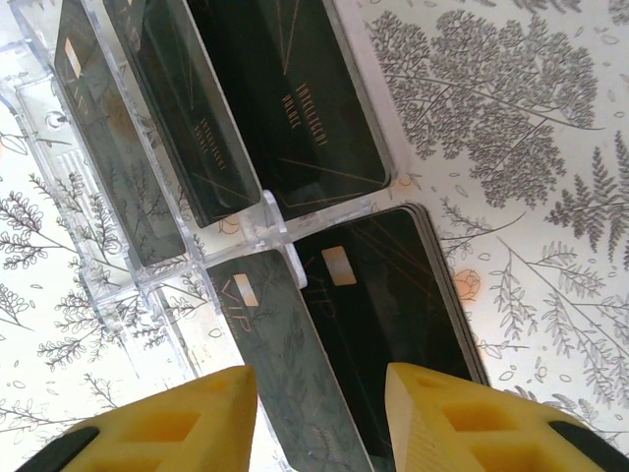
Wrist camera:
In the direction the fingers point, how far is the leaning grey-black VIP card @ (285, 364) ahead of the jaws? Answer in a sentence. Looking down the gripper's axis, the fingertips are behind the leaning grey-black VIP card @ (285, 364) by 0.8 in.
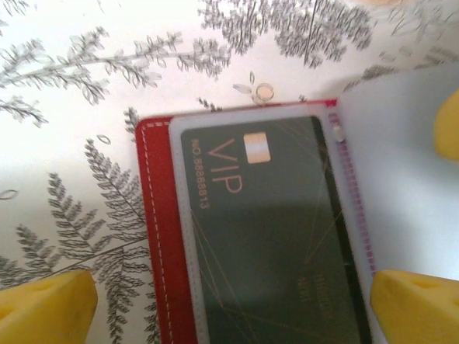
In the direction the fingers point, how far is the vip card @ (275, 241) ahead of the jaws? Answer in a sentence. Looking down the gripper's axis, the fingertips are behind the vip card @ (275, 241) by 0.6 in.
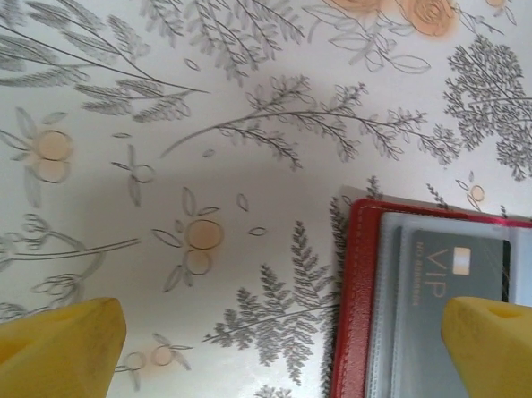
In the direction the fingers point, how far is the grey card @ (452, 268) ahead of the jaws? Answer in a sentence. Looking down the gripper's axis, the fingertips are behind the grey card @ (452, 268) by 1.8 in.
